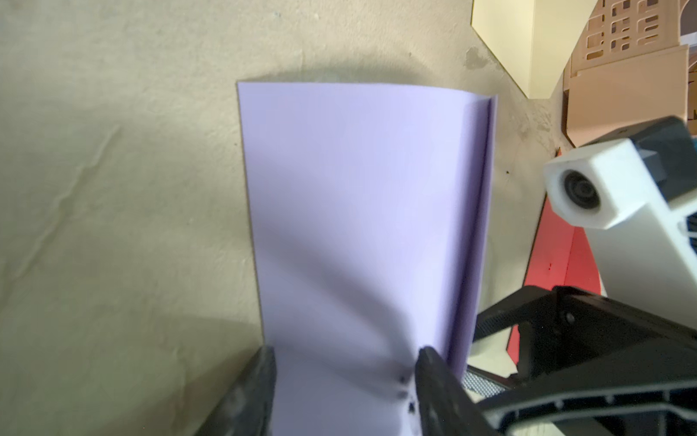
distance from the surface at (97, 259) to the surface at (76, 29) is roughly two inches
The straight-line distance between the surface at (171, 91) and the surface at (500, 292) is nine inches.
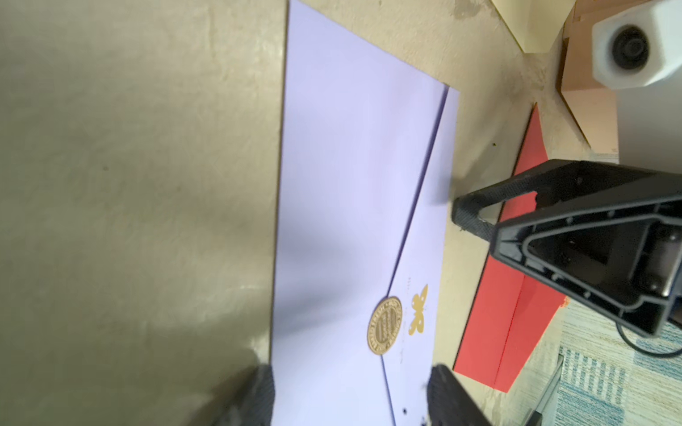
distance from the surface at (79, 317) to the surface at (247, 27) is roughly three inches
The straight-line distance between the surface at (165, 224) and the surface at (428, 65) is five inches.
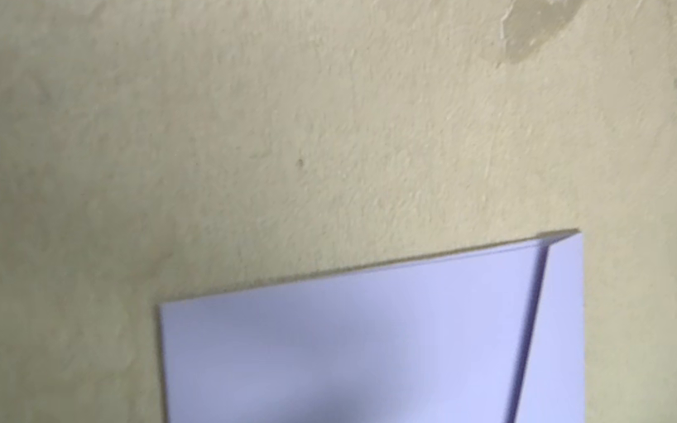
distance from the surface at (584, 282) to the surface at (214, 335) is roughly four inches
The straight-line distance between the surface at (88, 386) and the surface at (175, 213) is one inch.
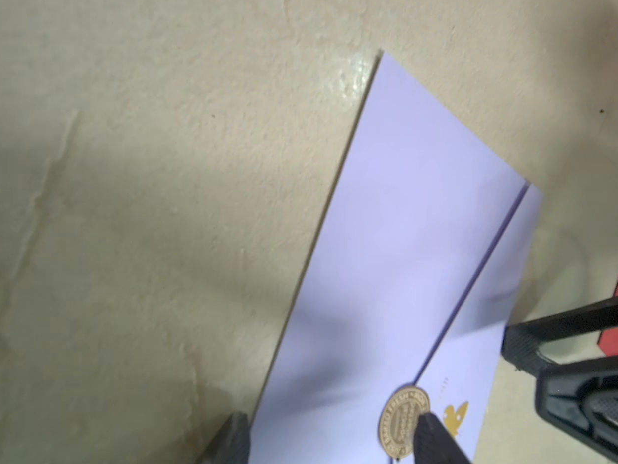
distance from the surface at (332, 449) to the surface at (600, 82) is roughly nine inches
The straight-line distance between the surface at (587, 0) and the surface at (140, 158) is nine inches.
